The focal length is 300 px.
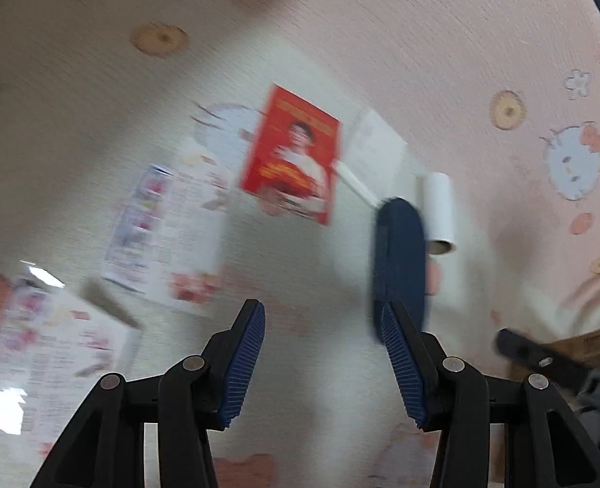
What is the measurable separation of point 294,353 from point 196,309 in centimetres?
8.1

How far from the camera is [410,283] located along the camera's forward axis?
0.268 metres

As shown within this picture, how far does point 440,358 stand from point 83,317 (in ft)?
0.558

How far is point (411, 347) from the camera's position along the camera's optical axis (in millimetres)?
86

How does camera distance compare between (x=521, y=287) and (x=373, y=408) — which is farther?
(x=521, y=287)

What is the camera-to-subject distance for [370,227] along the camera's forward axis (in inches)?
11.91

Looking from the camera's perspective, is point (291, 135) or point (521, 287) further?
point (521, 287)

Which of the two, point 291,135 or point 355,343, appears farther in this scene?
point 291,135

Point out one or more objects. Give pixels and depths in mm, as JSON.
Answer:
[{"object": "leaflets", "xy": [169, 233], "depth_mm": 169}]

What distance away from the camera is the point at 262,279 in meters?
0.221

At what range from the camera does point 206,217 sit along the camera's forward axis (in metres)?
0.196

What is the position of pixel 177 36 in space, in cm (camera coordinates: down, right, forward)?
(-20.9, -13.3, 23.5)

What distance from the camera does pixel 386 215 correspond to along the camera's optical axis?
28.6 centimetres

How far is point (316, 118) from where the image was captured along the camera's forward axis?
30.4cm

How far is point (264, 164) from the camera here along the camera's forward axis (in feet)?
0.825

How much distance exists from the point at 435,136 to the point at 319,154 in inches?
8.04

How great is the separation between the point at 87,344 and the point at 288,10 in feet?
1.343

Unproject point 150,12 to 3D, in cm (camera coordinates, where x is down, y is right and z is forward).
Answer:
(-24.3, -17.0, 22.0)
